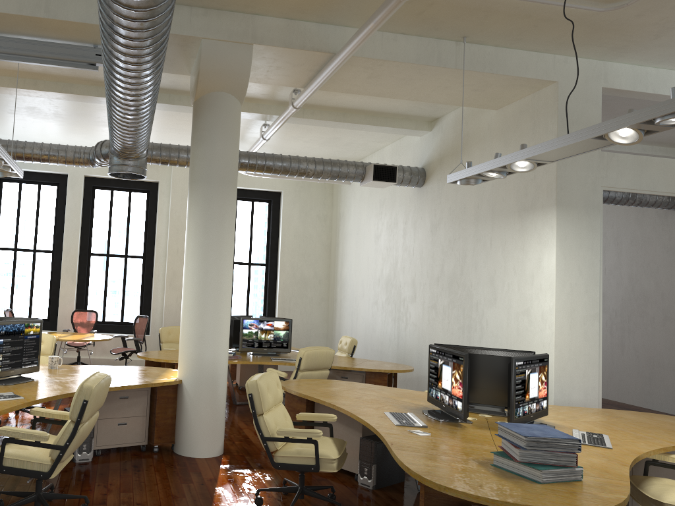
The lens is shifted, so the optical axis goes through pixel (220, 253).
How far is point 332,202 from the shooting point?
13.2m

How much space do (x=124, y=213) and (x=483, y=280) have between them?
44.5 feet

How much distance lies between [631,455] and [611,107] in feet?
19.6

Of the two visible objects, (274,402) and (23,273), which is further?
(23,273)

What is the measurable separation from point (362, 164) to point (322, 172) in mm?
675

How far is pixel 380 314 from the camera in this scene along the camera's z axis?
10375mm

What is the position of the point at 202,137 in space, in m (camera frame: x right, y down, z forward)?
(-0.19, -1.20, 6.04)

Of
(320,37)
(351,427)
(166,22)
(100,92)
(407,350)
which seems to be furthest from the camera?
(407,350)

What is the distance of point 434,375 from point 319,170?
14.7 ft

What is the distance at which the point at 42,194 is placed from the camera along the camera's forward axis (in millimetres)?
18062

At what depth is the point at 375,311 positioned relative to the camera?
34.8ft

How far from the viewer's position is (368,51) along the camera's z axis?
6.03 metres

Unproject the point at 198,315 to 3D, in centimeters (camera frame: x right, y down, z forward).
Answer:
(-22, 63, 589)

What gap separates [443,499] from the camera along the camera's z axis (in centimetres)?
334

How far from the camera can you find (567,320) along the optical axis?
20.5 ft

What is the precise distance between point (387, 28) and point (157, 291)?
7.76m

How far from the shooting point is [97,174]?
1234 centimetres

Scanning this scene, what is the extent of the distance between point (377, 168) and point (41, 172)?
708cm

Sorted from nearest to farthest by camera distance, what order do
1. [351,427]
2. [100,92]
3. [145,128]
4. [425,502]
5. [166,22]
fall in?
1. [425,502]
2. [166,22]
3. [351,427]
4. [145,128]
5. [100,92]

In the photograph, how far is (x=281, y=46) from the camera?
19.3ft

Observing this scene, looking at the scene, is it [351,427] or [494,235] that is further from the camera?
[494,235]

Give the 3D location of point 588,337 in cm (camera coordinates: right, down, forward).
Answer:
(394, 91, 627)
